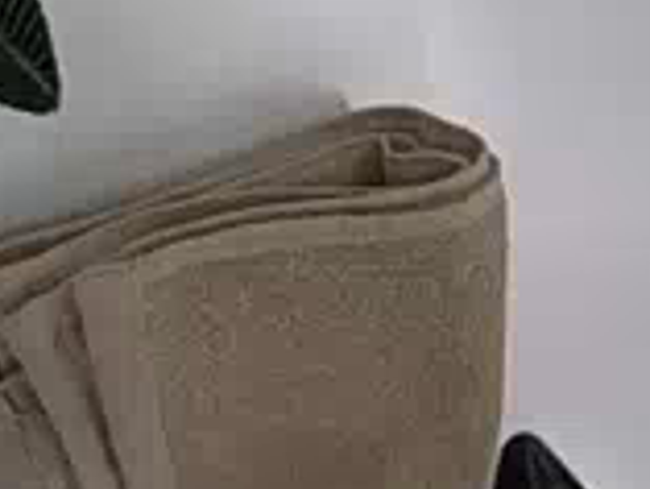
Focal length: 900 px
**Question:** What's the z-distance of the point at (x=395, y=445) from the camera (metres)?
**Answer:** It's about 0.352 m away.

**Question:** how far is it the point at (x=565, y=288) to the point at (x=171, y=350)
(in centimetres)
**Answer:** Roughly 25.9 cm.

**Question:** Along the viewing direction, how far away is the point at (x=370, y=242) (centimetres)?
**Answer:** Around 31.0 cm.

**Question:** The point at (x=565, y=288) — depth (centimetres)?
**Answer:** The depth is 47.6 cm.

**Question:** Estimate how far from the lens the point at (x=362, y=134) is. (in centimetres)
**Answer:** Its depth is about 33.2 cm.

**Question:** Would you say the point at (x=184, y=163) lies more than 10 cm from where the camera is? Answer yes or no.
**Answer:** Yes

